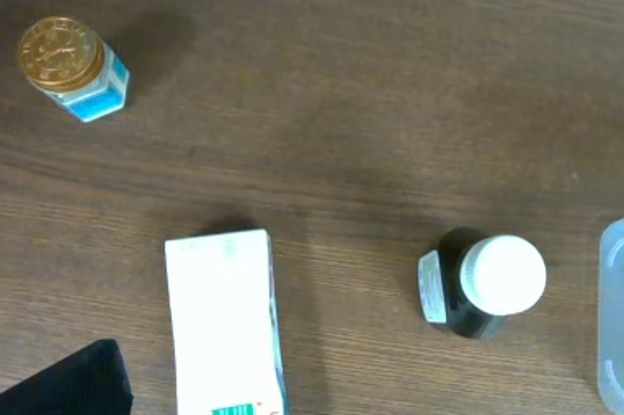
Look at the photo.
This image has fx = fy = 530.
Between the small gold-capped jar and the dark bottle, the greater distance from the camera belongs to the small gold-capped jar.
The physical width of the small gold-capped jar comes out to 0.039 m.
From the dark bottle @ 482,273 to the small gold-capped jar @ 69,64 it is 0.227 m.
